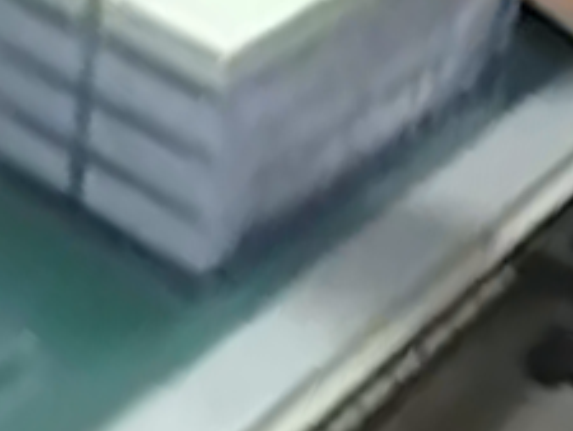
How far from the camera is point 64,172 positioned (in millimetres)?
647

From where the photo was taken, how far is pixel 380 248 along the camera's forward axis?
0.685 meters

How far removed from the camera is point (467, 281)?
67.8cm

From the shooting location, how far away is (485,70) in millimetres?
735

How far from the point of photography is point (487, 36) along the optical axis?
2.367 feet

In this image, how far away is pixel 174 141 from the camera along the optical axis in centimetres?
61.0

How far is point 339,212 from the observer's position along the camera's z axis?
68.5 cm

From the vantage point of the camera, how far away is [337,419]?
0.606 meters

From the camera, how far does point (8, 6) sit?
2.084 feet
